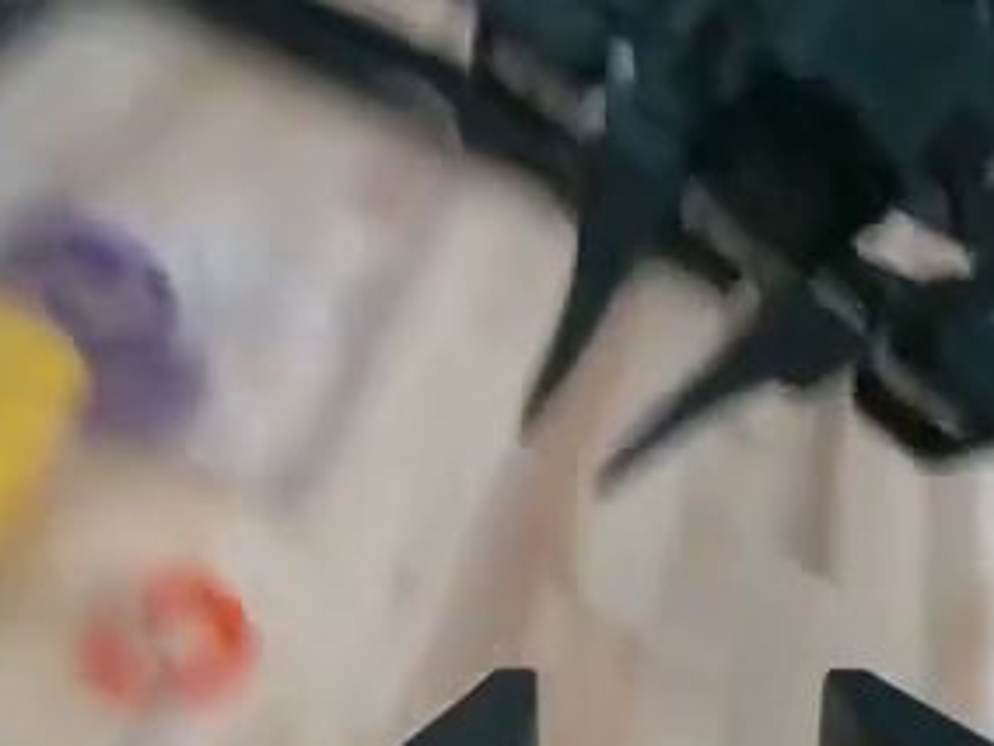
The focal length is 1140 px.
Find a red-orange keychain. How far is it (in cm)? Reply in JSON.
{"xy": [169, 646], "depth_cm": 39.6}
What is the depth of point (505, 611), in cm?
46.5
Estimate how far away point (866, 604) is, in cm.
55.6
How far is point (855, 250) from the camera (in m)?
0.315
